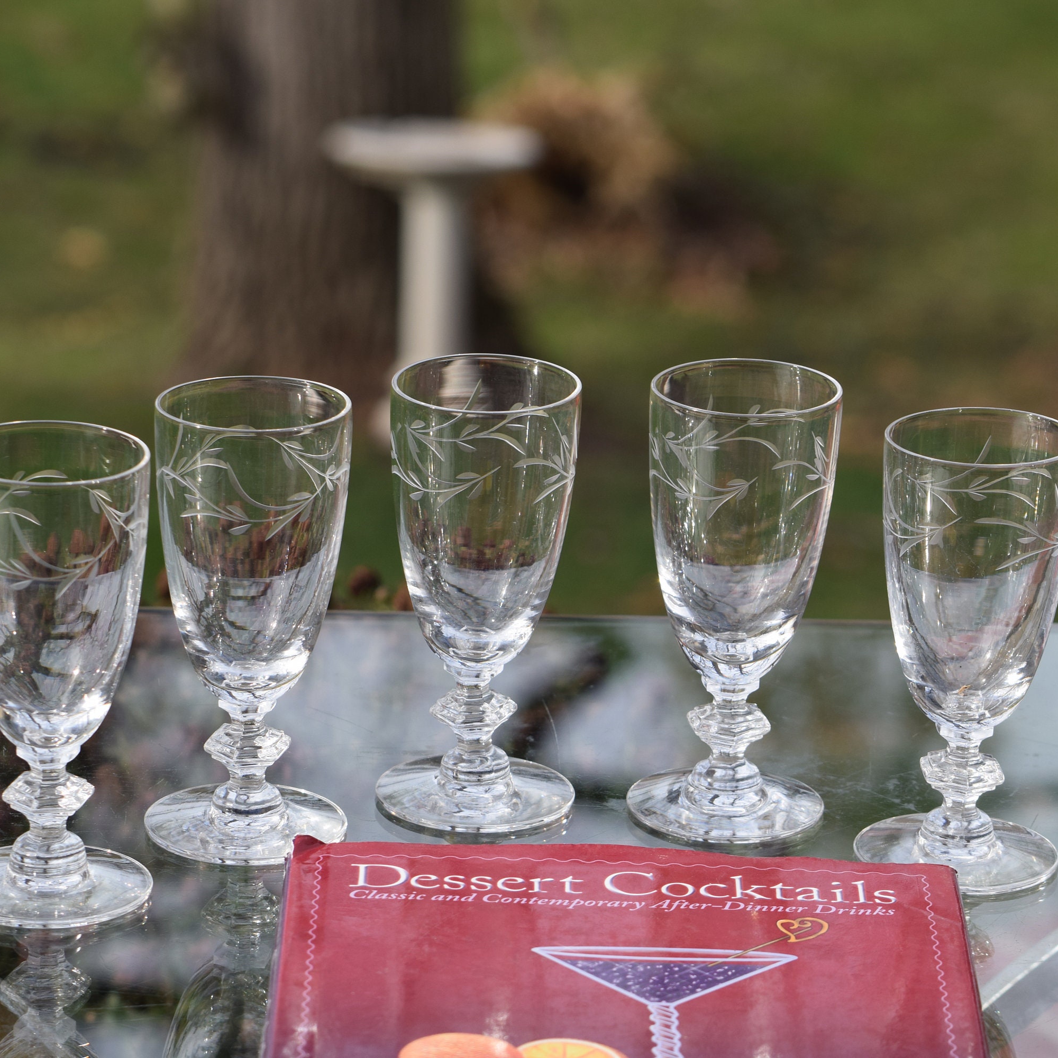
Tell me how far it is between the round glass foot located at [40, 911] and the etched wine glass located at [45, 650]. Answer in centimeters. Roughly is fine. Estimated: 8 cm.
